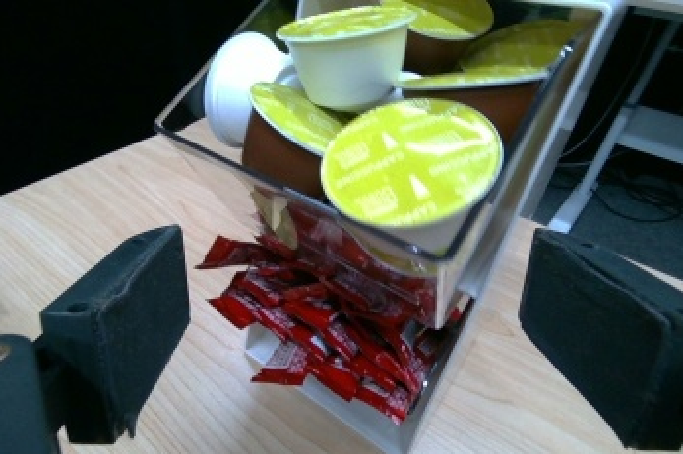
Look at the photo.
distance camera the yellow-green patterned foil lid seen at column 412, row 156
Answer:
About 13 centimetres.
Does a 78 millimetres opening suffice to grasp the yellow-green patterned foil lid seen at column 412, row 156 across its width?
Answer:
Yes.
